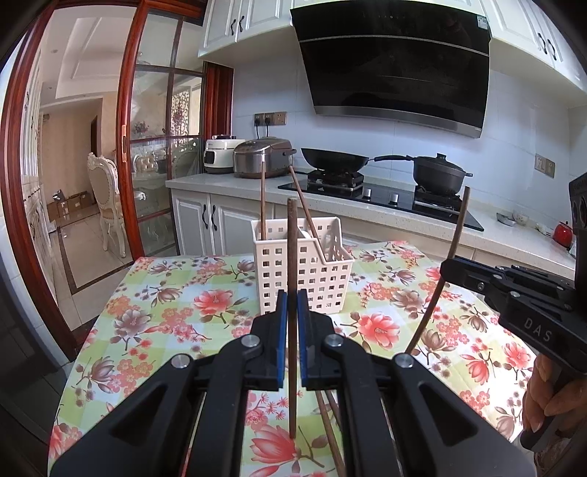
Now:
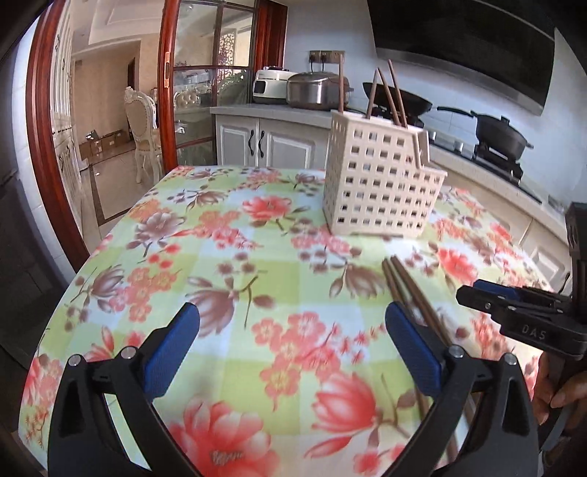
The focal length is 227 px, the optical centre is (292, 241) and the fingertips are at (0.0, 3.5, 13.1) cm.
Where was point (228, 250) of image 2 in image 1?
[185, 344]
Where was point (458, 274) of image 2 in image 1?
[377, 337]
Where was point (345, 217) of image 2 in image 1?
[270, 310]
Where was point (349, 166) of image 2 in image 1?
[264, 276]
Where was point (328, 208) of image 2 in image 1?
[259, 301]
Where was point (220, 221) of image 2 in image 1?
[178, 318]
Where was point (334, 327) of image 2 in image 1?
[262, 396]
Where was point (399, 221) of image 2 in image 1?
[318, 304]
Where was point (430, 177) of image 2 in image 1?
[338, 267]
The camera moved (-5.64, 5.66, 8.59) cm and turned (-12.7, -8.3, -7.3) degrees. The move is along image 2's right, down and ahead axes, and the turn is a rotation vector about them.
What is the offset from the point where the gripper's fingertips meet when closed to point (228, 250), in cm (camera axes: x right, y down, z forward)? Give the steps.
In image 1: (185, 344)
Lens distortion: too large to triangulate
Depth by eye ≈ 25.3 cm
Right of the camera ≈ -7.4 cm
Down from the camera ≈ 1.1 cm
Offset = (right, down, depth) - fingertips = (-7.4, 1.1, 25.3) - (0.0, 3.5, 13.1) = (-7.4, -2.4, 12.2) cm
Between the fingers? no
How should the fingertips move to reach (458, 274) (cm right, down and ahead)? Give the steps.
In image 1: (377, 337)
Lens distortion: too large to triangulate
Depth by eye ≈ 24.3 cm
Right of the camera ≈ 22.3 cm
Down from the camera ≈ 4.5 cm
Offset = (right, down, depth) - fingertips = (22.3, 4.5, 24.3) - (0.0, 3.5, 13.1) = (22.3, 1.0, 11.2) cm
Between the fingers? no
